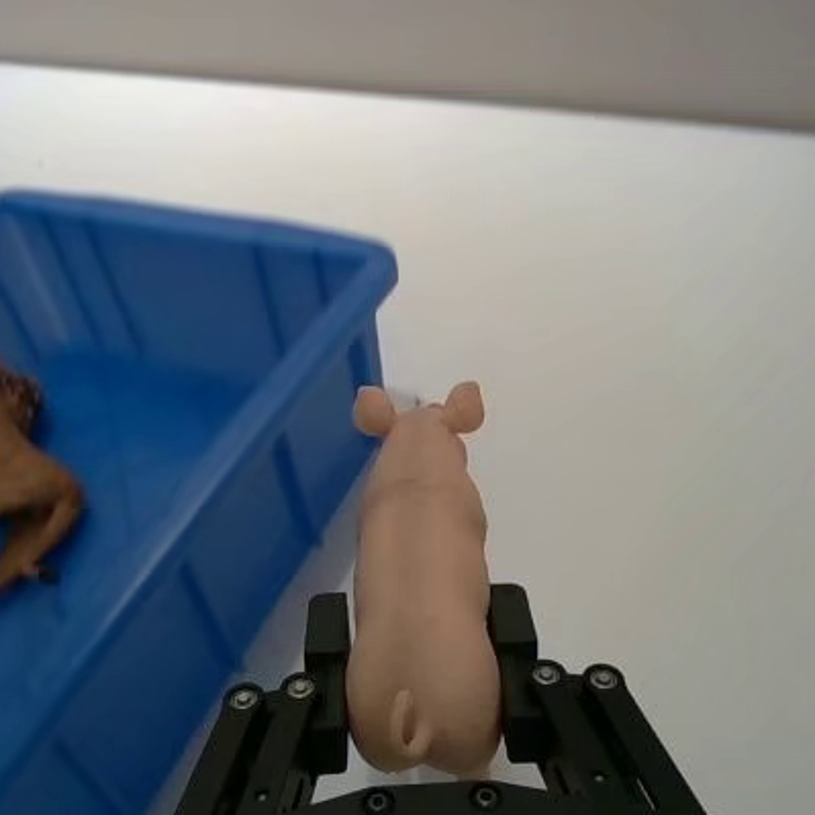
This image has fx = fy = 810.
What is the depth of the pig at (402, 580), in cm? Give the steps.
Real span ≈ 2.7 cm
Edges: (354, 580), (489, 580)
Apparent span = 489 - 354 = 135 px
Distance from the camera = focal length * real span / apparent span = 810 * 2.7 / 135 = 16.2 cm
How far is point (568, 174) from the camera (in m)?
0.418
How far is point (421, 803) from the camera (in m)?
0.110
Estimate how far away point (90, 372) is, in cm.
33.5
